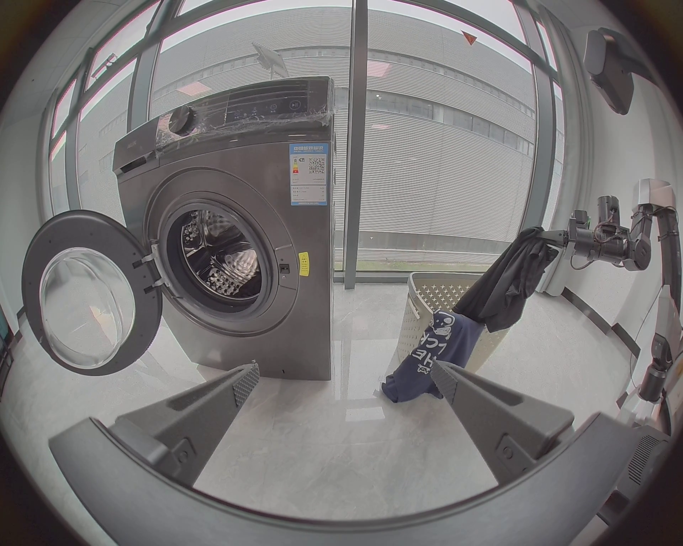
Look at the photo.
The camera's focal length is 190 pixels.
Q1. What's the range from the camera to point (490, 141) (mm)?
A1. ~867 mm

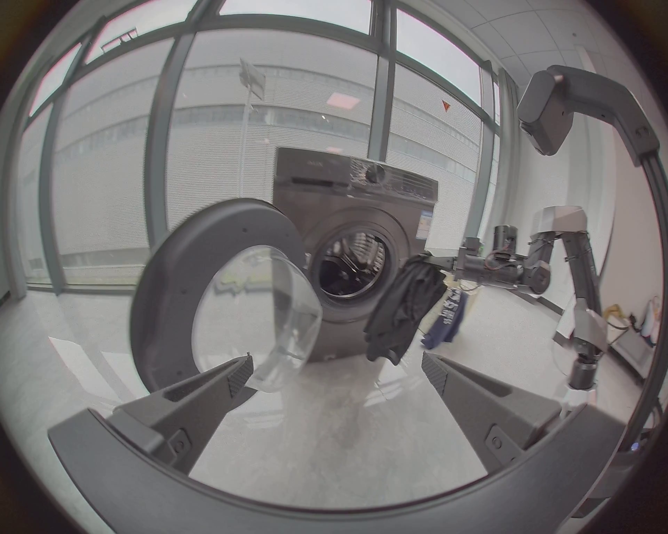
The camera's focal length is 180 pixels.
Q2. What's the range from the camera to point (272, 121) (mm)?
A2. ~955 mm

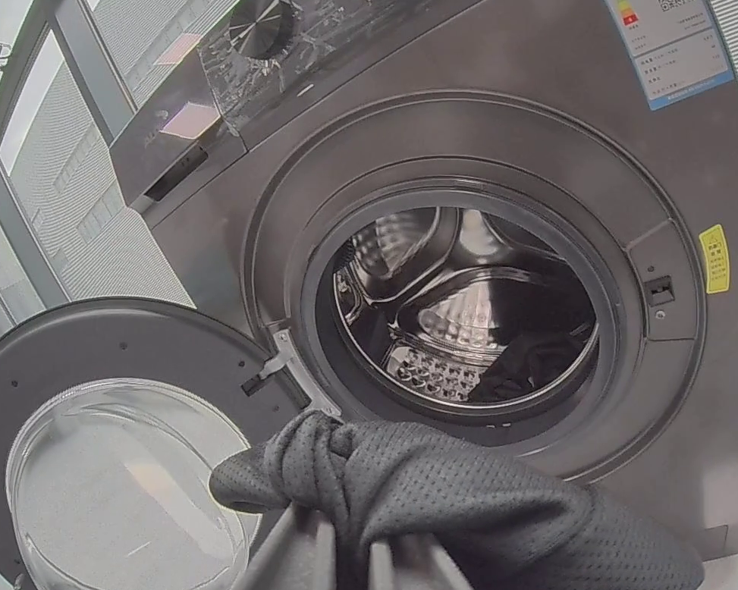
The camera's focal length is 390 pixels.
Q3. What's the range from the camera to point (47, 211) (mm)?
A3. ~1841 mm

